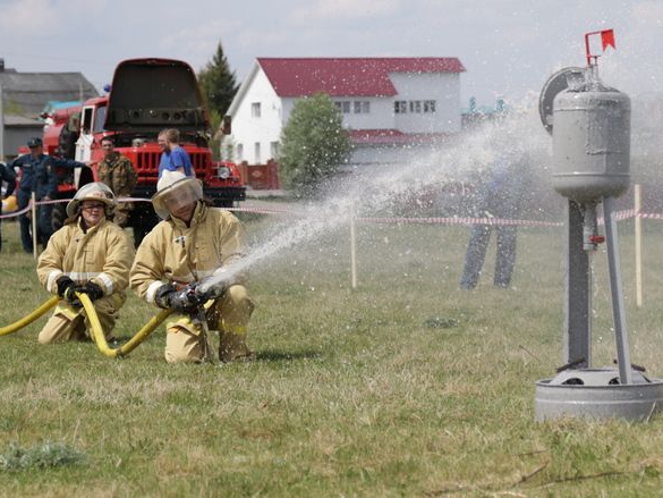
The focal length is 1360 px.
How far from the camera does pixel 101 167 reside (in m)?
20.5

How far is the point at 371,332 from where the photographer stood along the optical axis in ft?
38.8

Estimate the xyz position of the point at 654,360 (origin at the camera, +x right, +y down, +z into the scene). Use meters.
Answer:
(2.22, 0.76, 9.33)

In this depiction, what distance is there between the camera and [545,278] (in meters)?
17.7

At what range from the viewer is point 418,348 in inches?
416

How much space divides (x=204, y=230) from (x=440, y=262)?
11152 mm

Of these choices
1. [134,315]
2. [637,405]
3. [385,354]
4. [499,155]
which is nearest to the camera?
[637,405]

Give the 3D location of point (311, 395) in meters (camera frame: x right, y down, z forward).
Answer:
(-0.12, 0.86, 7.97)

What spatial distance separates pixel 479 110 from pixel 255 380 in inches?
302

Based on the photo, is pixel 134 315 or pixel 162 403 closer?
pixel 162 403

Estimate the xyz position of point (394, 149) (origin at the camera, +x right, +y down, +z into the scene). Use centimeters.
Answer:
(325, -510, 6956)

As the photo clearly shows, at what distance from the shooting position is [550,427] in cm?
661

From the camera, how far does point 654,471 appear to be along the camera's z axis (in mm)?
5699

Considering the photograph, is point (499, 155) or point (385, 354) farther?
point (499, 155)

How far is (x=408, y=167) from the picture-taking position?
11.1m

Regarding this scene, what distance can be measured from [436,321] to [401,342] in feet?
4.50

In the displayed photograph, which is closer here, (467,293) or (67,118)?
(467,293)

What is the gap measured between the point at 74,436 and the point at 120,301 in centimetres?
491

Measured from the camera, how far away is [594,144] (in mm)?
6816

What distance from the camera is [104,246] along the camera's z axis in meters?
11.5

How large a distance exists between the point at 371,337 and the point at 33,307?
15.9ft

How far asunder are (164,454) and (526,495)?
5.93 feet

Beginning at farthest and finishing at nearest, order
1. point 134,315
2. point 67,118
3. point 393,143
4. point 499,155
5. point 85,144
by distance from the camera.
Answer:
point 393,143
point 67,118
point 85,144
point 499,155
point 134,315
